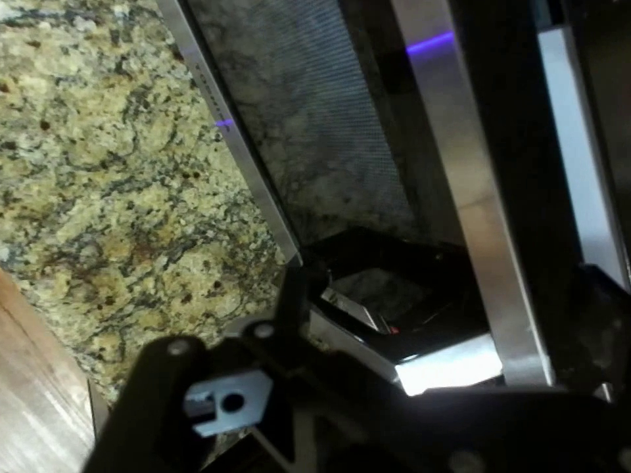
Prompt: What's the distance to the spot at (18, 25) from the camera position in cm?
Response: about 32.7 centimetres

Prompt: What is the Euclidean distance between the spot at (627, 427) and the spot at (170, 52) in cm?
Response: about 37.6 centimetres

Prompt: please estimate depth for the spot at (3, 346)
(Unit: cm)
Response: about 114.3 centimetres

